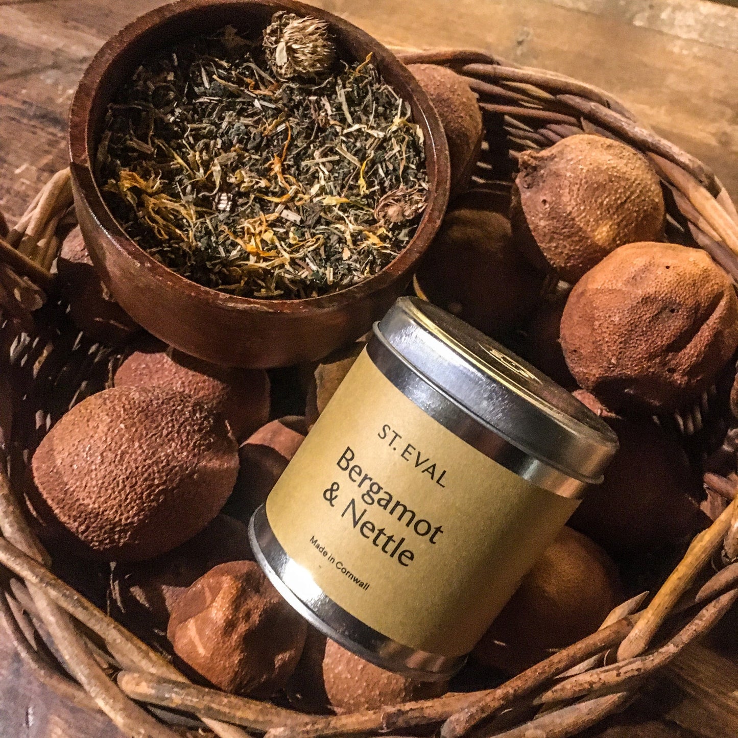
Query: Tell me the width of the dried flower head near <298, 46> in the real world. Report lengths in centimeters.
Result: 2.5 centimetres
Query: Tell me the width of the brown dried lemon near <585, 202> in the real world.
Options: 10.1 centimetres | 4.8 centimetres | 1.1 centimetres | 2.3 centimetres
Result: 4.8 centimetres
Query: Tell me the width of the candle tin in the real world.
Options: 6.7 centimetres | 3.9 centimetres
Result: 6.7 centimetres
Query: How long is the silver metal lid in reality?
Options: 3.1 centimetres | 6.8 centimetres | 14.8 centimetres
Result: 6.8 centimetres
Query: Which object lies further away from the lens, the silver metal lid or the brown dried lemon near <585, 202>?
Options: the silver metal lid | the brown dried lemon
Result: the brown dried lemon
Query: Estimate how far the brown dried lemon near <585, 202> lies from the candle tin near <426, 492> in the physical scene.
Options: 48.8 centimetres | 30.0 centimetres | 18.5 centimetres | 11.4 centimetres
Result: 11.4 centimetres
Query: Which one is more in the foreground, the candle tin or the dried flower head near <298, 46>?
Options: the candle tin | the dried flower head
Result: the candle tin
